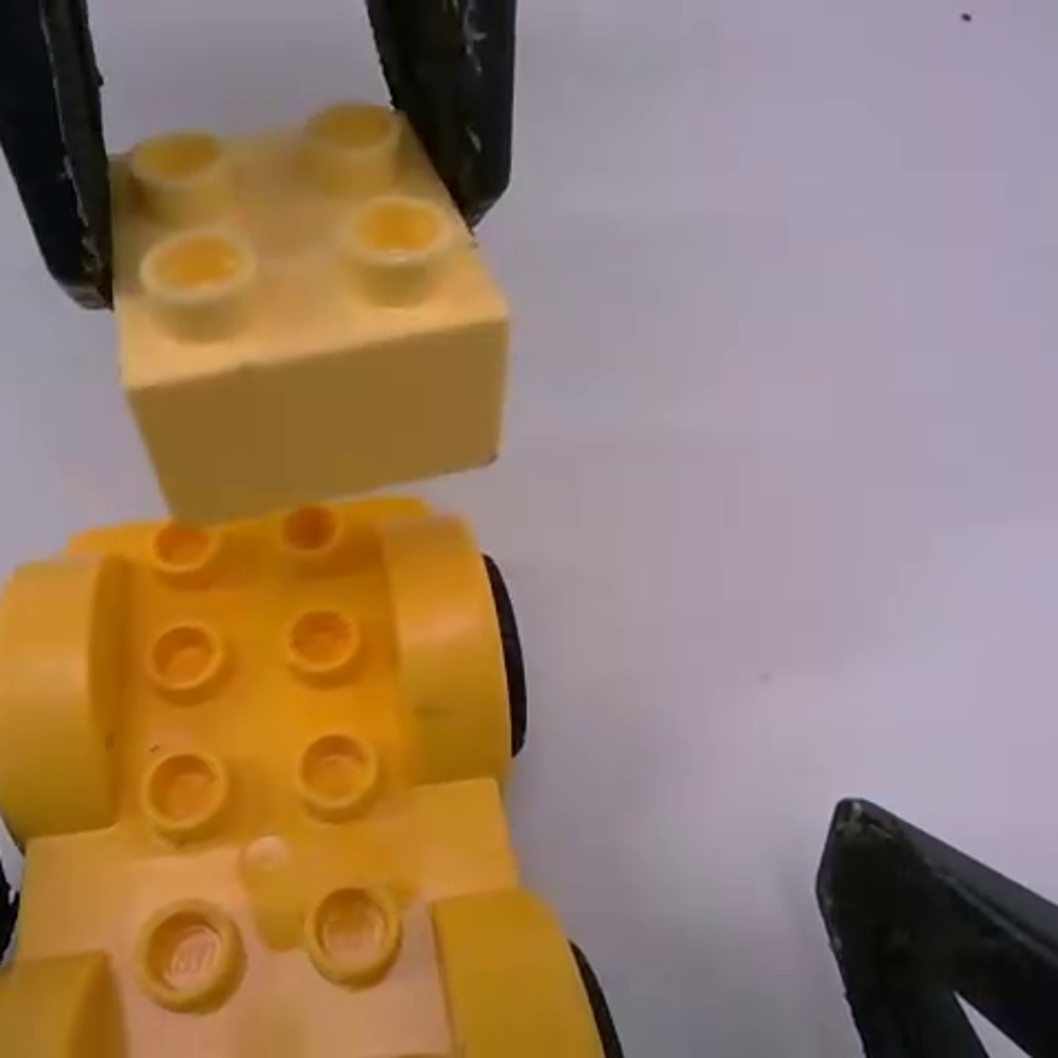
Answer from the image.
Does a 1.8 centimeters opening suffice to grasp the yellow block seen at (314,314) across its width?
No
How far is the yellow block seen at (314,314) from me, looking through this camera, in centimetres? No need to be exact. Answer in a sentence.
It's 7 centimeters away.
